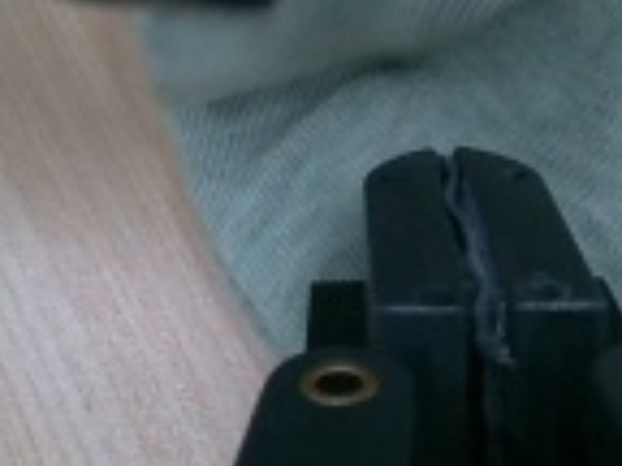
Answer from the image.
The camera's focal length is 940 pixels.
1. Depth estimate for the spot at pixel x=421, y=170, please. [millimeters]
84mm
2. How far away does the spot at pixel x=339, y=66 sit from the point where this was shot, in millimeters?
96mm
3. What depth would a depth sensor at the camera report for the spot at pixel x=205, y=105, in millimeters?
101mm
4. i need the depth for the spot at pixel x=53, y=235
[millimeters]
130mm
5. Find the distance between the spot at pixel x=434, y=187 and the camera. [millimeters]
81mm
6. farther from camera: the spot at pixel x=563, y=10 than the spot at pixel x=84, y=148? Reply YES or NO.
NO
